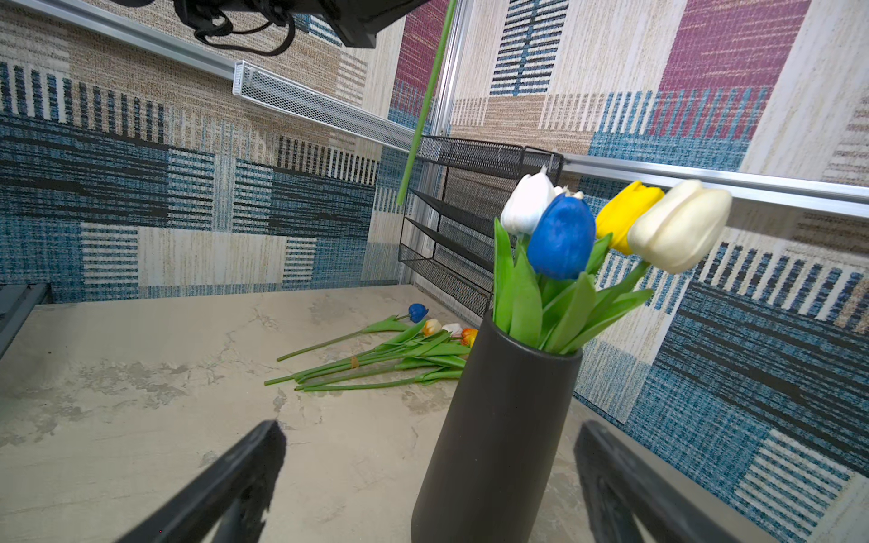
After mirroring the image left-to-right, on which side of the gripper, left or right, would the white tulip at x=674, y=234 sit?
Left
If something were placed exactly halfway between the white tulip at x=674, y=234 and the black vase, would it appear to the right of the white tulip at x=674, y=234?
No
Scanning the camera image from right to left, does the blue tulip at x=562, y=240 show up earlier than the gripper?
Yes
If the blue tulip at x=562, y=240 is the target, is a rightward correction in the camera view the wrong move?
No
